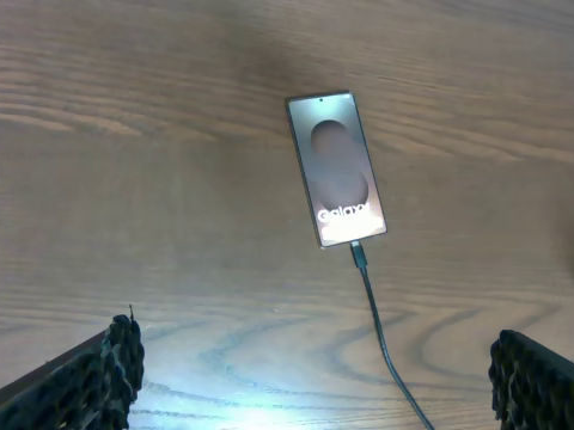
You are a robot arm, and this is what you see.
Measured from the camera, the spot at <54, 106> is 392 millimeters away.
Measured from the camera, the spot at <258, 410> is 376 millimeters away.
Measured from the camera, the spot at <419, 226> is 427 millimeters away.
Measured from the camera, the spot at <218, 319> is 383 millimeters away.
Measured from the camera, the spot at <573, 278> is 446 millimeters away.
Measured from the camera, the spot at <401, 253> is 419 millimeters away.
